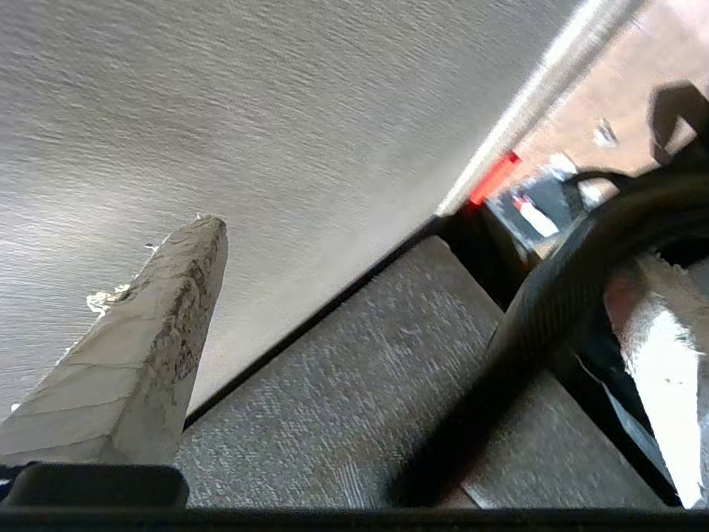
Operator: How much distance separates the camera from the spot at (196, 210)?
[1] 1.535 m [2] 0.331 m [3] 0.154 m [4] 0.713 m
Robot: 3
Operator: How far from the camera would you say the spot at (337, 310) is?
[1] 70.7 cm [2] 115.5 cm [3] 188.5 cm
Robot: 1
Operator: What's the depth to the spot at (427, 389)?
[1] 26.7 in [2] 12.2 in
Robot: 1
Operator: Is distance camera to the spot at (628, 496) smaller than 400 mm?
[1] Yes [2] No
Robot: 2
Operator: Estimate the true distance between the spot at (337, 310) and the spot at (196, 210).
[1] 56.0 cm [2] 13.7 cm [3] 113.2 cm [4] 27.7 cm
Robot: 1
